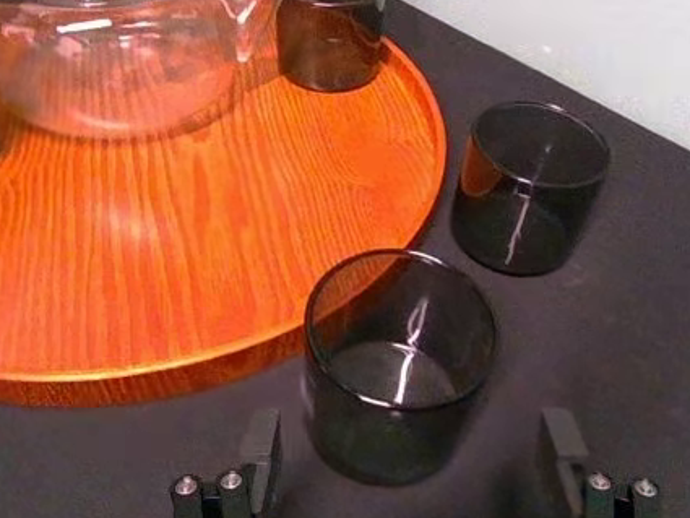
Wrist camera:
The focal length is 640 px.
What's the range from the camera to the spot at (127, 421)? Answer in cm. 24.5 cm.
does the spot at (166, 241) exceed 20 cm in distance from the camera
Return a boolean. True
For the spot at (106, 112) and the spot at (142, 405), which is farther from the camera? The spot at (106, 112).
